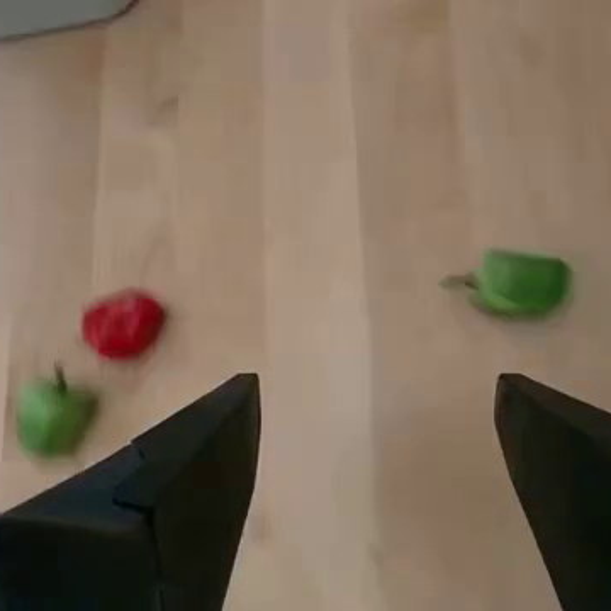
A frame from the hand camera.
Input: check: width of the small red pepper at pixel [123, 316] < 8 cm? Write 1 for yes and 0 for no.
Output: 1
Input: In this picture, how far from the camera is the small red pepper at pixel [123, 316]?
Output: 25.1 cm
